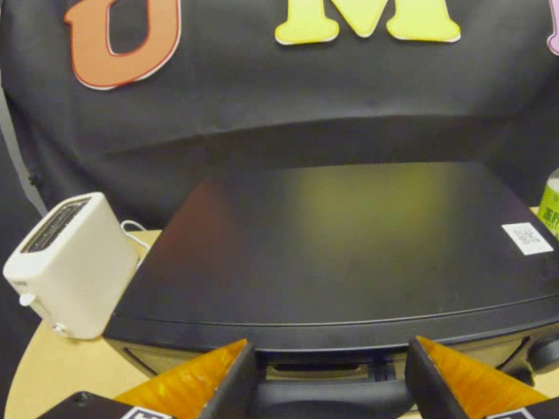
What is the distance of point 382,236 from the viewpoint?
0.20m

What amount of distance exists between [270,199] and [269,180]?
40mm

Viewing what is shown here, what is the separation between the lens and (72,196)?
0.65 meters

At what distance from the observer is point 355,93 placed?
508 mm

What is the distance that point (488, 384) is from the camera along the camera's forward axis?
2.91 inches

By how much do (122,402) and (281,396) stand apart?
76mm

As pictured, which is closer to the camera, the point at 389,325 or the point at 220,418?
the point at 220,418

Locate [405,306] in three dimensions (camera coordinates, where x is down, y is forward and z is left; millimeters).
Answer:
(58, 143, -63)

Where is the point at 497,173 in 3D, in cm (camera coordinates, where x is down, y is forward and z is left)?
(-9.7, 54.7, -46.0)

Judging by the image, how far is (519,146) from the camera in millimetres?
510

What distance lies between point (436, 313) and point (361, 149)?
465 mm

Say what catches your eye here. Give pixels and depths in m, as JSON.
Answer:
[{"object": "toaster oven", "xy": [347, 259], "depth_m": 0.184}]

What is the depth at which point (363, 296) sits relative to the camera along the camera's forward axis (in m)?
0.16

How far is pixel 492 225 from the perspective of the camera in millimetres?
184

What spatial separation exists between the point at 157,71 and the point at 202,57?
0.09m

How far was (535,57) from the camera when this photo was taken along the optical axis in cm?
40.0

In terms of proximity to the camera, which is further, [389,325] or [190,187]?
[190,187]

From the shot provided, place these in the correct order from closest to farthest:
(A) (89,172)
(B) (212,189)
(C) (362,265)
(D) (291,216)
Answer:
(C) (362,265) < (D) (291,216) < (B) (212,189) < (A) (89,172)
